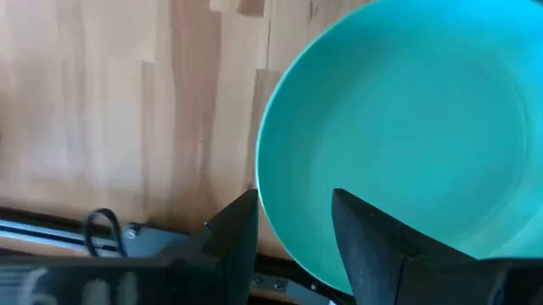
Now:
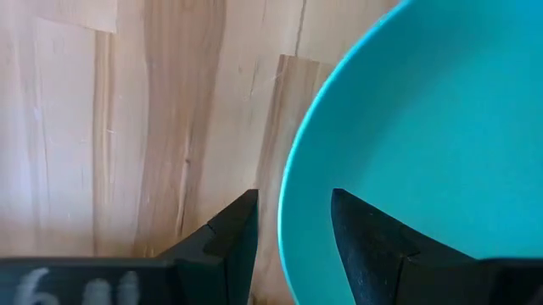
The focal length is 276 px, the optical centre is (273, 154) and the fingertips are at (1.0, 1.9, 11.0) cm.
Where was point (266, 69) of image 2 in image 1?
[248, 80]
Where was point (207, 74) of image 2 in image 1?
[211, 86]
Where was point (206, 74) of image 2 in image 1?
[211, 85]
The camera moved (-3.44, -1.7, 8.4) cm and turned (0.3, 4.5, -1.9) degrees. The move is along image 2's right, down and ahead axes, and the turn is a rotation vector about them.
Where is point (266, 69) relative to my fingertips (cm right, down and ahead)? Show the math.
In image 1: (248, 80)
Lens distortion: small
Without the rotation = (248, 80) rotated by (-0.3, -4.5, 1.9) degrees = (228, 80)
Parallax in x = 228 − 266 = -38 px
Pixels from centre = 228 − 273 = -45 px
Depth = (focal length × move right − pixels from centre × move ahead) / parallax = (276 × (-3.44) − (-45) × 8.4) / (-38) = (-949.44 − (-378)) / (-38) = -571.44 / (-38) = 15.0 cm
Right of the camera = (x − centre x) × depth / focal length = (266 − 273) × 15.0 / 276 = -0.4 cm
Down from the camera = (y − centre y) × depth / focal length = (69 − 154) × 15.0 / 276 = -4.6 cm
Offset = (right, down, depth) − fingertips = (-0.4, -4.6, 15.0) − (1.0, 1.9, 11.0) = (-1.4, -6.5, 4.0) cm
Would closing now pinch that exact spot? no
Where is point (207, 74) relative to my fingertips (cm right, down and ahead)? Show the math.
In image 1: (211, 86)
Lens distortion: small
Without the rotation = (211, 86) rotated by (-0.3, -4.5, 1.9) degrees = (190, 84)
Parallax in x = 190 − 207 = -17 px
Pixels from centre = 190 − 273 = -83 px
Depth = (focal length × move right − pixels from centre × move ahead) / parallax = (276 × (-3.44) − (-83) × 8.4) / (-17) = (-949.44 − (-697.2)) / (-17) = -252.24 / (-17) = 14.8 cm
Right of the camera = (x − centre x) × depth / focal length = (207 − 273) × 14.8 / 276 = -3.5 cm
Down from the camera = (y − centre y) × depth / focal length = (74 − 154) × 14.8 / 276 = -4.3 cm
Offset = (right, down, depth) − fingertips = (-3.5, -4.3, 14.8) − (1.0, 1.9, 11.0) = (-4.5, -6.2, 3.8) cm
Would closing now pinch that exact spot? no
